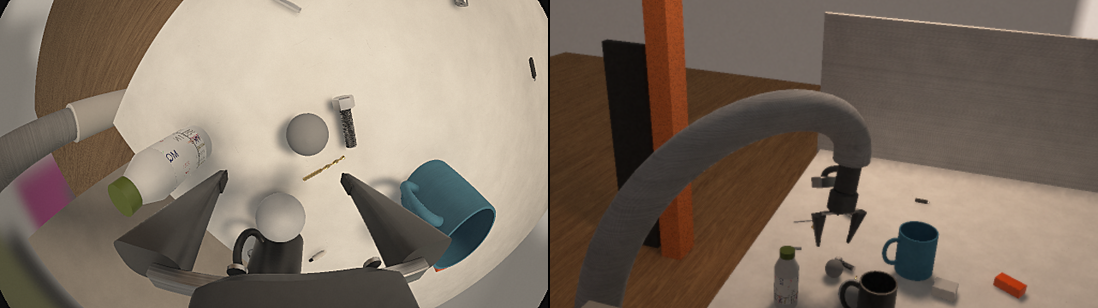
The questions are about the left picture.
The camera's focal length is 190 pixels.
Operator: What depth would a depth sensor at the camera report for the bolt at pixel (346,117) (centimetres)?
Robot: 16.7
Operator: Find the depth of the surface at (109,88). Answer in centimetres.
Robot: 124.9
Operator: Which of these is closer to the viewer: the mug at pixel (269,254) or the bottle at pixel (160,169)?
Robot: bottle
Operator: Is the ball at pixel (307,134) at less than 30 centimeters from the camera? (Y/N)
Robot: Y
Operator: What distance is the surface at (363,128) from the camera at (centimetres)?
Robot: 18.1
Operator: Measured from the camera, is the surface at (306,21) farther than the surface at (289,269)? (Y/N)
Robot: N
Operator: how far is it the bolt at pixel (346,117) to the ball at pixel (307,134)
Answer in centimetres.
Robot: 4.6
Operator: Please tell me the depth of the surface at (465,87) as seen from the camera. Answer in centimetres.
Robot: 13.3
